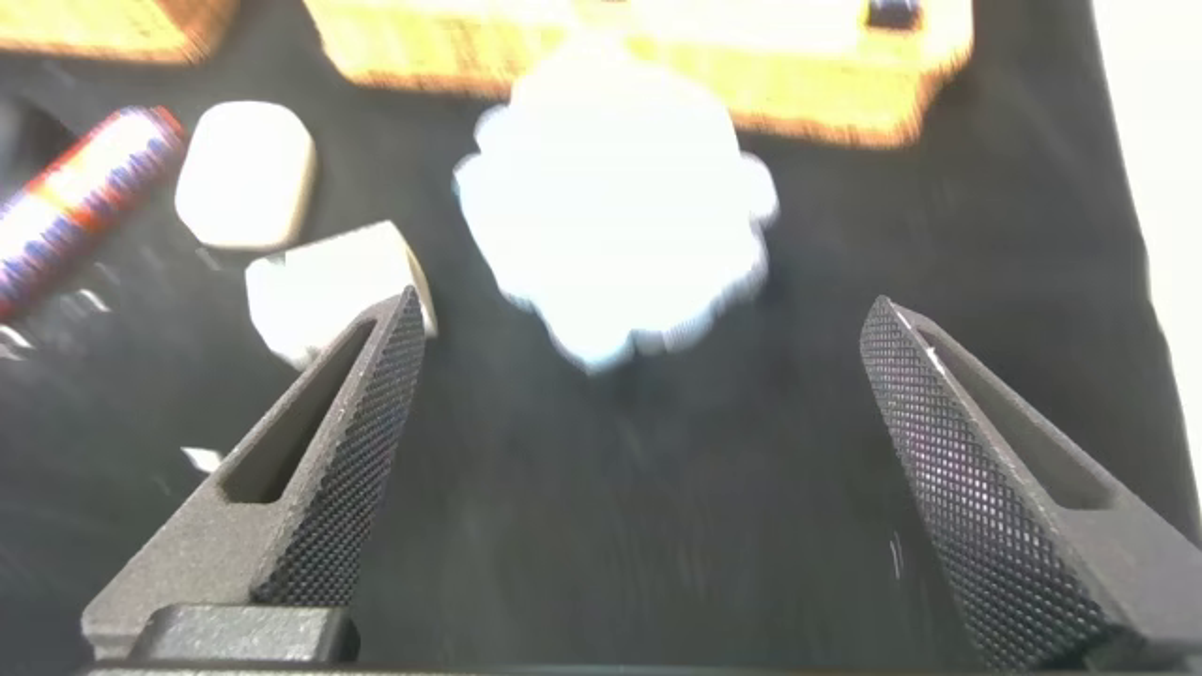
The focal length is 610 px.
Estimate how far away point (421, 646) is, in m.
0.283
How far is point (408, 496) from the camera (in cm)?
31.0
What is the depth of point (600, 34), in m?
0.348
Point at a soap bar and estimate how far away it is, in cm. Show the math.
Position in the image: (248, 169)
Endpoints: (184, 160), (309, 191)
Span in pixels = √((309 − 184)² + (191 − 160)²) = 129 px
Actual span ≈ 7.5 cm
Distance = focal length × actual span ÷ span in pixels = 610 × 7.5 ÷ 129 = 35.5 cm
